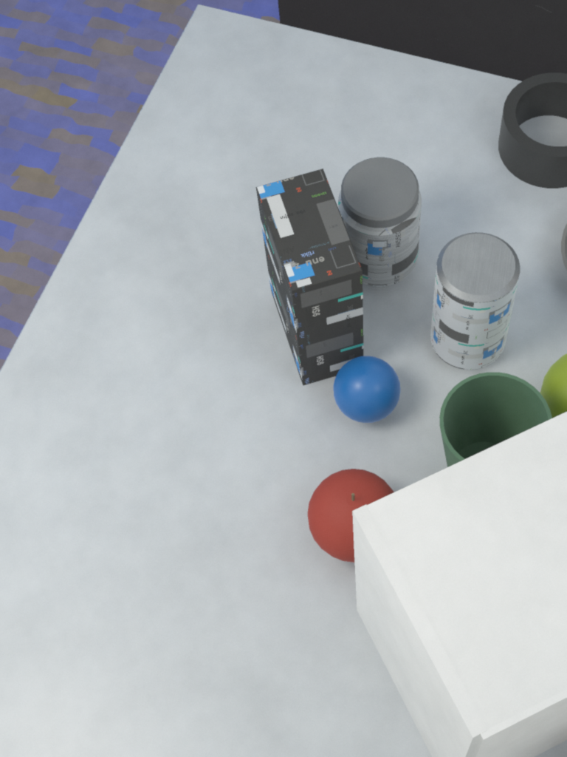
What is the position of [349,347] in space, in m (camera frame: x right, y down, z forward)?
(0.056, -0.027, 0.999)

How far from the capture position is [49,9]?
2.163m

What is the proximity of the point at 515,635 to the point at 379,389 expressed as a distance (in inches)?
12.16

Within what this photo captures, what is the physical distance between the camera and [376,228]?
995 millimetres

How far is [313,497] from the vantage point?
0.934 m

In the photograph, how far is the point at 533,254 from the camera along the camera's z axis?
3.551 ft

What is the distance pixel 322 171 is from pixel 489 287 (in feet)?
0.530

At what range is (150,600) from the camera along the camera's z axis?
956 millimetres

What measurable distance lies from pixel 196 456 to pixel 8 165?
1147mm

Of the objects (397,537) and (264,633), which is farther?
(264,633)

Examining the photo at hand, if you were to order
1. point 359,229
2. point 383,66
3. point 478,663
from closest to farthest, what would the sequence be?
point 478,663 → point 359,229 → point 383,66

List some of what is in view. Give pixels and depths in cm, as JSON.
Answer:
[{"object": "can", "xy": [473, 299], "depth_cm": 92.7}, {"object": "ball", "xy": [366, 389], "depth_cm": 97.1}]

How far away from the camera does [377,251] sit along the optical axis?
40.20 inches

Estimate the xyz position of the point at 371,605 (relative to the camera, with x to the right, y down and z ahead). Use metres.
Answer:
(0.063, 0.163, 0.849)

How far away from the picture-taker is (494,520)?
29.10 inches

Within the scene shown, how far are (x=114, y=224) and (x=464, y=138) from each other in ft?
1.142

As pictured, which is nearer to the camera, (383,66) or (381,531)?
(381,531)

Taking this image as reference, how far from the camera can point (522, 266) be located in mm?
1077
